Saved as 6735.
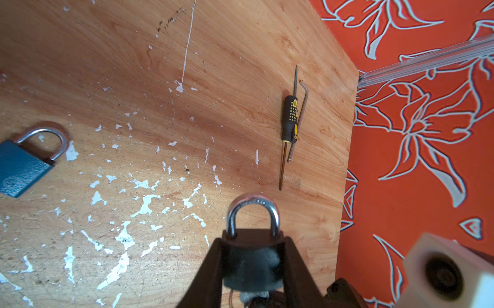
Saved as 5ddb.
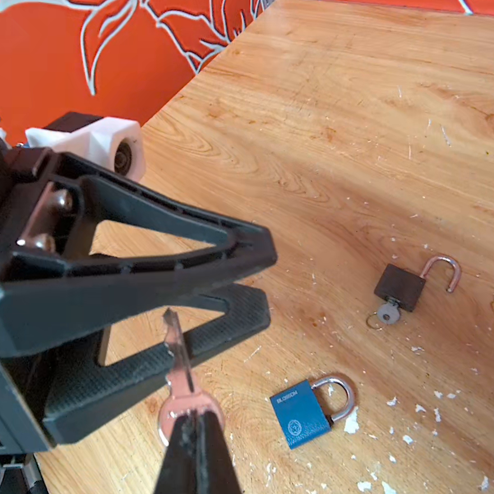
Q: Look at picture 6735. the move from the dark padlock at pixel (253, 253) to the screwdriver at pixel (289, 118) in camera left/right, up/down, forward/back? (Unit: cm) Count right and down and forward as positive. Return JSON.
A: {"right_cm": 7.9, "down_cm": -10.5, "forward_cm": 28.6}
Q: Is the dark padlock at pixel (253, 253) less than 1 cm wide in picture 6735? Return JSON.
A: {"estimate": false}
